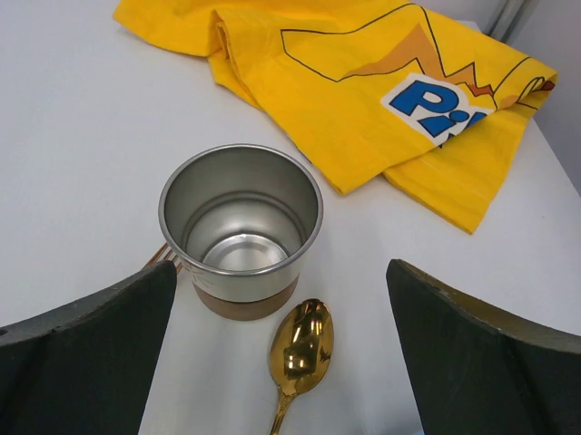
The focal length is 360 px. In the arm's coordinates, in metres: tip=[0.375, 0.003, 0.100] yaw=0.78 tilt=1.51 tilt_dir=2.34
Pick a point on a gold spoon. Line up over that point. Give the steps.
Gold spoon: pixel (301, 348)
Where the gripper would land: (281, 271)
Offset right in the image ≈ 0.014 m
Offset up in the image ≈ -0.015 m
Image right, in the arm's axes = (cos(yaw), sin(yaw)) = (cos(0.78), sin(0.78)) = (0.711, 0.703)
Image up, in the arm's axes = (-sin(yaw), cos(yaw)) = (-0.703, 0.711)
Move = offset right × image right + offset up × image up = 0.014 × (0.711, 0.703) + (-0.015) × (-0.703, 0.711) = (0.020, -0.001) m
Goal = tip + move = (0.375, 0.003) + (0.020, -0.001) = (0.395, 0.002) m
Distance to move = √(0.020² + (-0.001)²) = 0.02002 m
Lined up before moving (within 0.02 m)? 0.02002 ≥ 0.02, so no
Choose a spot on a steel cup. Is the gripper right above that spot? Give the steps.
Steel cup: pixel (241, 227)
Where the gripper would land: (281, 271)
Offset right in the image ≈ -0.024 m
Offset up in the image ≈ 0.068 m
Image right, in the arm's axes = (cos(yaw), sin(yaw)) = (cos(0.78), sin(0.78)) = (0.711, 0.703)
Image up, in the arm's axes = (-sin(yaw), cos(yaw)) = (-0.703, 0.711)
Move = offset right × image right + offset up × image up = -0.024 × (0.711, 0.703) + 0.068 × (-0.703, 0.711) = (-0.065, 0.031) m
Goal = tip + move = (0.375, 0.003) + (-0.065, 0.031) = (0.310, 0.034) m
Distance to move = √((-0.065)² + 0.031²) = 0.072 m
Lined up (within 0.02 m)? 0.072 ≥ 0.02, so no
